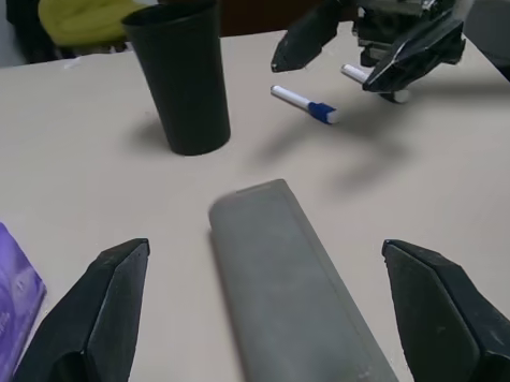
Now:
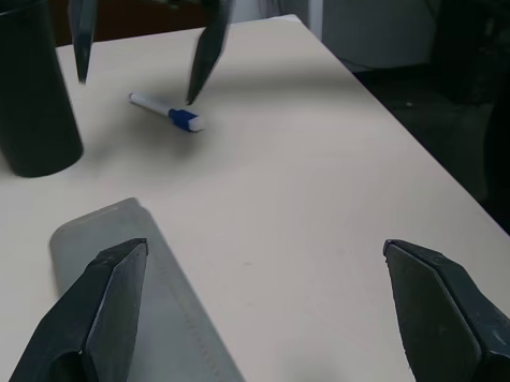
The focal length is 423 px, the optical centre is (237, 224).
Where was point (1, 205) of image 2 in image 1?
[164, 177]
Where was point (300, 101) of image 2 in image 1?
[441, 98]
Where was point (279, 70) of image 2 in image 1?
hidden
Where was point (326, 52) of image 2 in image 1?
[474, 47]
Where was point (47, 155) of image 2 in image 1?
[203, 137]
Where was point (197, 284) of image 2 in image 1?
[333, 260]
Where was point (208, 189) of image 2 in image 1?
[345, 178]
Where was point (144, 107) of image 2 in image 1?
[283, 99]
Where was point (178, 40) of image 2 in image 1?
hidden
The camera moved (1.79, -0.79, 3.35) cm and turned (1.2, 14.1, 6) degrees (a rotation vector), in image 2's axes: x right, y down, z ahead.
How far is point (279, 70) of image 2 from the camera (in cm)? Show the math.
Same point in image 1: hidden, so can't triangulate
Depth by eye ~ 45.7 cm
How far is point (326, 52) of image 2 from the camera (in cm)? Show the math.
Same point in image 1: (474, 47)
Lens distortion: small
Without the rotation = (474, 47) rotated by (-1.2, -14.1, -6) degrees = (334, 57)
Parallax in x = 334 - 326 = 8 px, too small to triangulate
Depth by eye ~ 49.0 cm
